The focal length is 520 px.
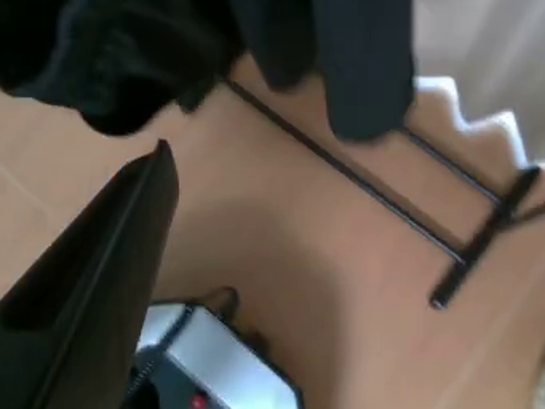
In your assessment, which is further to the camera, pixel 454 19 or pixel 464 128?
pixel 464 128

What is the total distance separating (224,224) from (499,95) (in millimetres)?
674

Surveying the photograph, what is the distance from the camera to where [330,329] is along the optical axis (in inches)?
45.75

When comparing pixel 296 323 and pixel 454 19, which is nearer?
pixel 454 19

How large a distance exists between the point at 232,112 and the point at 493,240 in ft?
2.245

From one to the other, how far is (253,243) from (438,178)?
46.2 centimetres

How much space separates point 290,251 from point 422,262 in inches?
12.03

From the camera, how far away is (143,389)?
3.119 feet

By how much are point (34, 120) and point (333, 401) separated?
0.975 m

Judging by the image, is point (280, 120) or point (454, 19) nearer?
point (454, 19)

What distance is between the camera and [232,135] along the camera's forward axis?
1277 mm

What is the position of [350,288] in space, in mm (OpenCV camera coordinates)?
(181, 190, 1173)

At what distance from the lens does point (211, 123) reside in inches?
50.74

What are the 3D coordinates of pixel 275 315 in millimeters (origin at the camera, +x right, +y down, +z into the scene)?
(12, 250, 1182)

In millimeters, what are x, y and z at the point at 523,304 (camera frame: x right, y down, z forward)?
(567, 226, 1121)

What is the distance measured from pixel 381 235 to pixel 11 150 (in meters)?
0.908

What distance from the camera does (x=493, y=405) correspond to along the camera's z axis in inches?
42.88

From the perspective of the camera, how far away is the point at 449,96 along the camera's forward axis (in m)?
1.227

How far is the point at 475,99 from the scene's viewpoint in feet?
3.545

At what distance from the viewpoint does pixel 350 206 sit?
3.968 ft

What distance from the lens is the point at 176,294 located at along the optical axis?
122.0 centimetres
